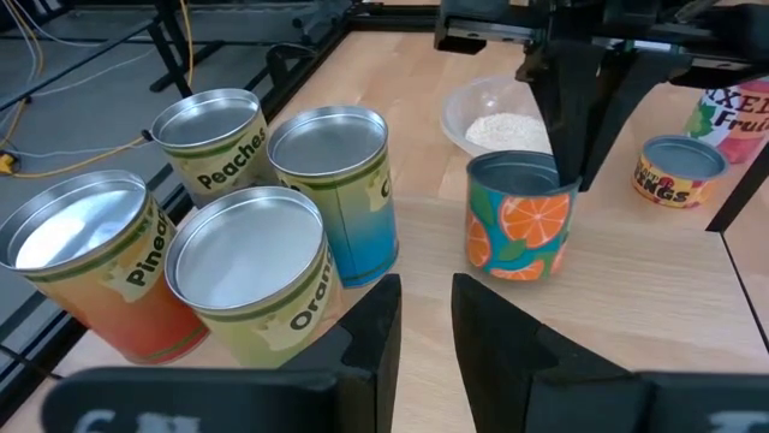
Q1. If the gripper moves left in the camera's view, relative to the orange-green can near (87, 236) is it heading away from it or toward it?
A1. toward it

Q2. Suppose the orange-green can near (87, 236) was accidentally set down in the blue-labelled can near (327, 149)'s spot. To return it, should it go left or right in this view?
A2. left

